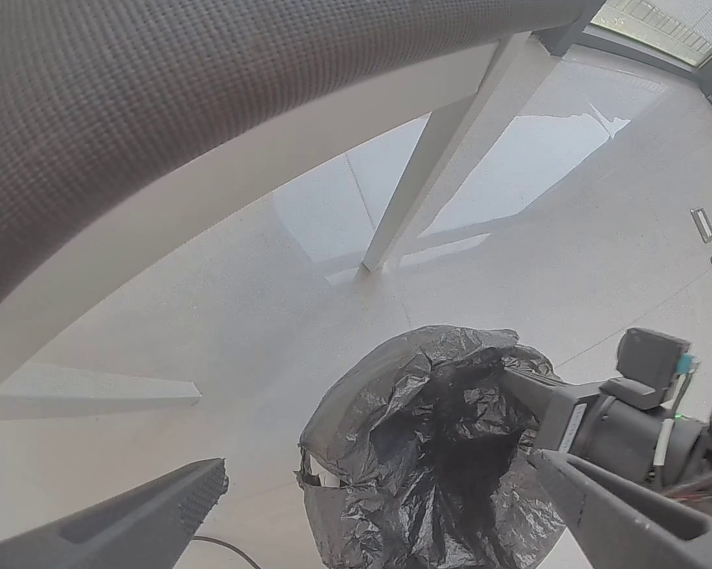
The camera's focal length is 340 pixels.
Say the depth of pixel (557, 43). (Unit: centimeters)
80.0cm

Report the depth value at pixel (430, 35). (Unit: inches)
3.3in

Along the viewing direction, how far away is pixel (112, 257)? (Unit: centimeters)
10.8cm

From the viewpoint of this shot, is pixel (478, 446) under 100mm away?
no

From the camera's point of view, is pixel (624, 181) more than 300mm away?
yes

